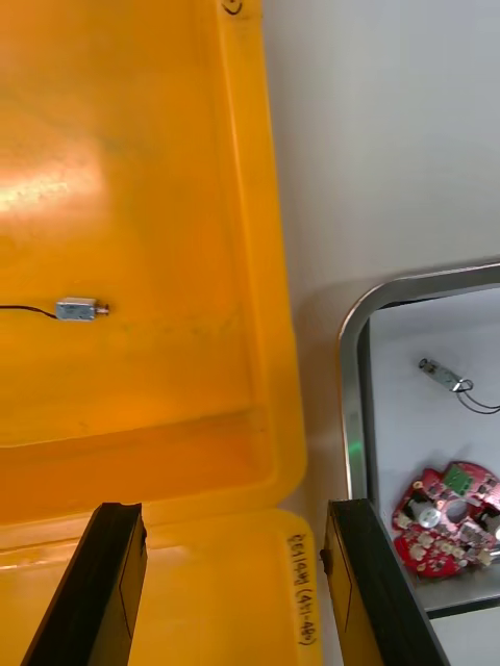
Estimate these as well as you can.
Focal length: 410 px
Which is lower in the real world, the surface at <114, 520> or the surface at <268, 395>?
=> the surface at <268, 395>
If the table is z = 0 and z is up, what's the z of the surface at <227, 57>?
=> around 7.0 centimeters
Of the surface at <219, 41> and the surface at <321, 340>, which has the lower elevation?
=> the surface at <321, 340>
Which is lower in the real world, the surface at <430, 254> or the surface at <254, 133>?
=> the surface at <430, 254>
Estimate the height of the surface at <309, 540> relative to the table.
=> around 6.8 centimeters
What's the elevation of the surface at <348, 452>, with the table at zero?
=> around 3.2 centimeters
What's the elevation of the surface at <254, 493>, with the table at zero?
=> around 6.8 centimeters
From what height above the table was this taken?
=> around 23.8 centimeters
